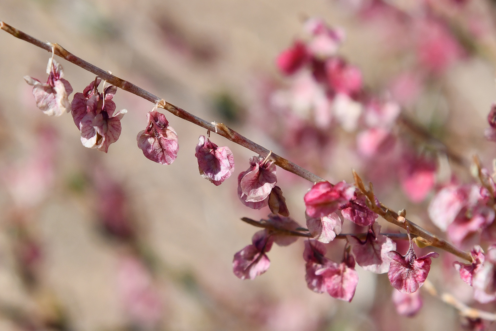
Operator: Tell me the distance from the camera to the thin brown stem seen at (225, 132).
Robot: 115 millimeters
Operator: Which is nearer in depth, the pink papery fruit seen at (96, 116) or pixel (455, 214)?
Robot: The pink papery fruit seen at (96, 116)
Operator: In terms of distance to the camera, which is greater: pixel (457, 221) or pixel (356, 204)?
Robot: Pixel (457, 221)
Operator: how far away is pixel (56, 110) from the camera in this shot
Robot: 109 millimeters
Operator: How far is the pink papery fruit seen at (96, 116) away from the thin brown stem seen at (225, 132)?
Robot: 29 millimeters
